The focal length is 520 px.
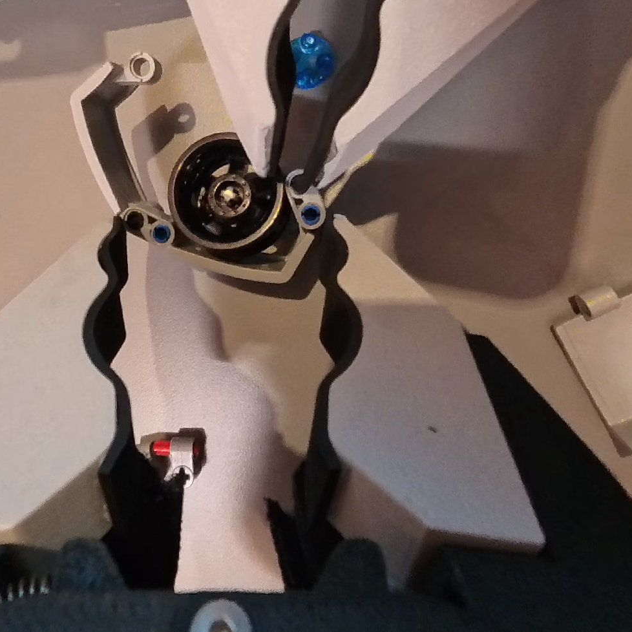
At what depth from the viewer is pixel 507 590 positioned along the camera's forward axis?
0.064 m

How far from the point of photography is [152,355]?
173 mm

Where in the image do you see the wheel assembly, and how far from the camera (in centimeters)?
[226, 201], 13.5 centimeters

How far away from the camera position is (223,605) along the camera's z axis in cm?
5.3

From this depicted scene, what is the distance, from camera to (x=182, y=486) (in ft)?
0.577

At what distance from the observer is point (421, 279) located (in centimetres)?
16.4

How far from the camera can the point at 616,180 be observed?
15.7 centimetres

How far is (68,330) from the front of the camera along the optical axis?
0.283 feet
